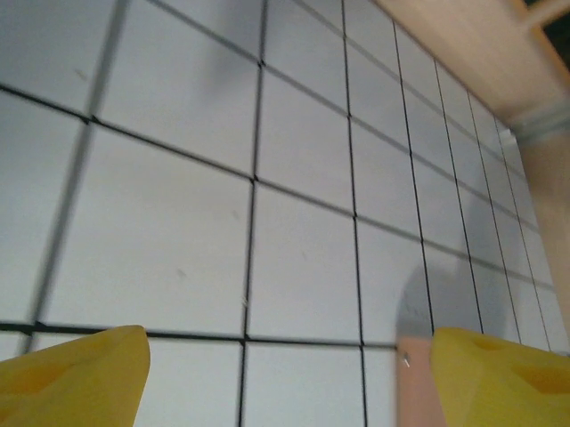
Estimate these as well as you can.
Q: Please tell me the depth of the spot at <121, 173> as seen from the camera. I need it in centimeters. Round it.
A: 18 cm.
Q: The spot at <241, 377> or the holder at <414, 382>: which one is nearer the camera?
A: The spot at <241, 377> is nearer.
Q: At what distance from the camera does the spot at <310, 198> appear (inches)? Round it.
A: The depth is 10 in.
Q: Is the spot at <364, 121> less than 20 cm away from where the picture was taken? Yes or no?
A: No
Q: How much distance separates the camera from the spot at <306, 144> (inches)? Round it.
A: Estimated at 11 in.
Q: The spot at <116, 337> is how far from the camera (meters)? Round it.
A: Its depth is about 0.08 m.
